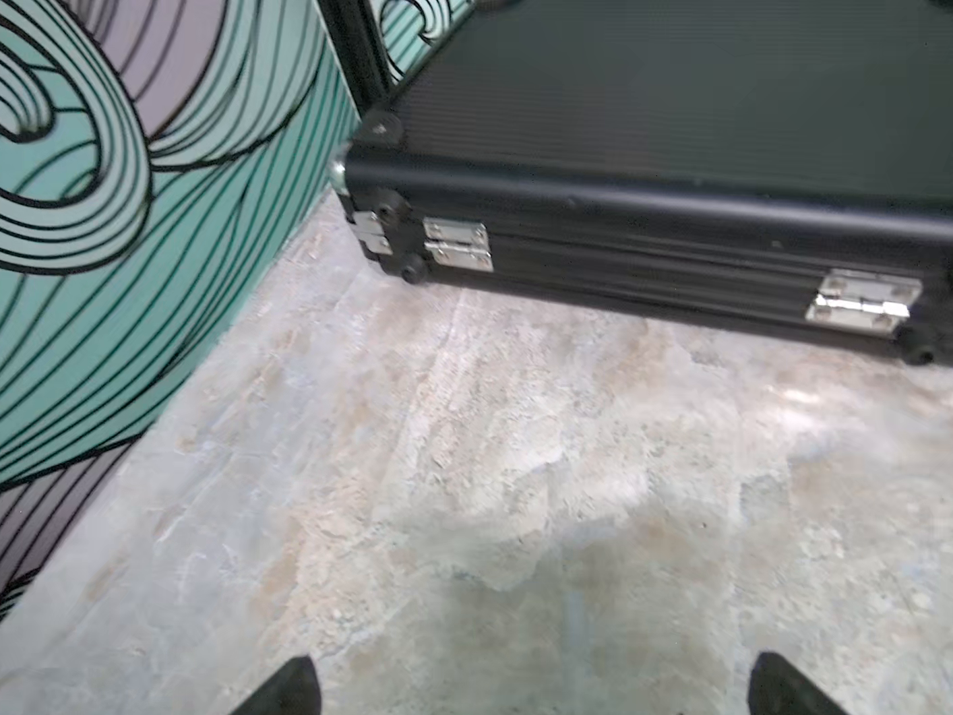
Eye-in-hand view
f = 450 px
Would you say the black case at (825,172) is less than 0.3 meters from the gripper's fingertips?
Yes.
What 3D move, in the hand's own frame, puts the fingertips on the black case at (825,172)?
Right 0.108 meters / up 0.087 meters / forward 0.122 meters.
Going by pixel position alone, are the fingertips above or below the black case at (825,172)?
Below.
